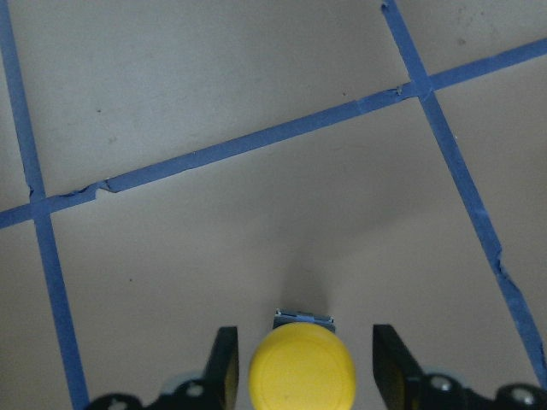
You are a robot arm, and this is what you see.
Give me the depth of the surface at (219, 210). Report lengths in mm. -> 232
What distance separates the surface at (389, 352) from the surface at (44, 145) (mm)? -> 233
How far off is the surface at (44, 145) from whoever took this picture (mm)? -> 248
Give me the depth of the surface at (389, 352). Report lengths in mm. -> 133
